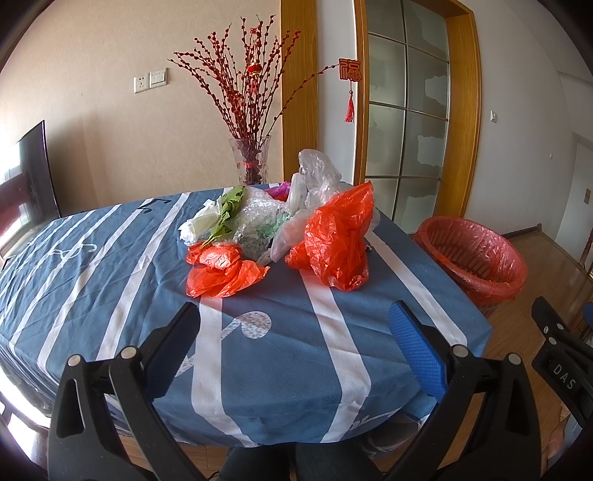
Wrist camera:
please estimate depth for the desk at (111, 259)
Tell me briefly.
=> I'd estimate 320 mm.
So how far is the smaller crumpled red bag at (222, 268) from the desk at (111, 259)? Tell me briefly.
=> Roughly 250 mm in a straight line.
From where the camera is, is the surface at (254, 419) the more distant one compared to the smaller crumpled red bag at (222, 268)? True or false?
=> false
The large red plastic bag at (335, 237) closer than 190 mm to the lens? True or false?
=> false
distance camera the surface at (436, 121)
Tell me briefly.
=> Roughly 1289 mm from the viewpoint.
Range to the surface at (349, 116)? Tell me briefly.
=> The depth is 503 mm.
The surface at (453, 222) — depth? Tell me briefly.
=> Somewhere near 478 mm.
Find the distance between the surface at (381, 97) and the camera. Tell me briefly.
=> 1157 mm or so.
